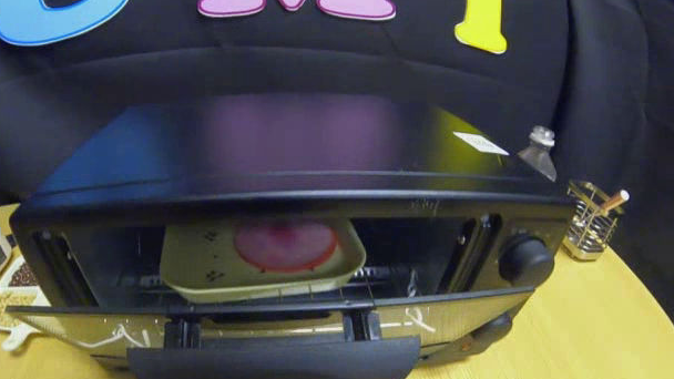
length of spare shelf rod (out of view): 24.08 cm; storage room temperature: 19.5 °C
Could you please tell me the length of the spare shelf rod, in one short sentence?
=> The spare shelf rod is 24.08 cm long.
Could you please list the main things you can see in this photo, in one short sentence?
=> There is a black toaster oven with a tray and a round pinkish-red item inside, a clear bottle, a wire holder, colourful letter shapes and a dark cloth backdrop on or around a light wooden table.
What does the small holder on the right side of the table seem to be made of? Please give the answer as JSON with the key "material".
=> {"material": "metal wire"}
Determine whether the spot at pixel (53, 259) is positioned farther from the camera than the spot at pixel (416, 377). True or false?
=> False.
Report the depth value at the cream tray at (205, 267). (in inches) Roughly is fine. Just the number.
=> 9
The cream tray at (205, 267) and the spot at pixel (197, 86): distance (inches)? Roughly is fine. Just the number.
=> 21
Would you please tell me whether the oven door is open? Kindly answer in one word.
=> Yes
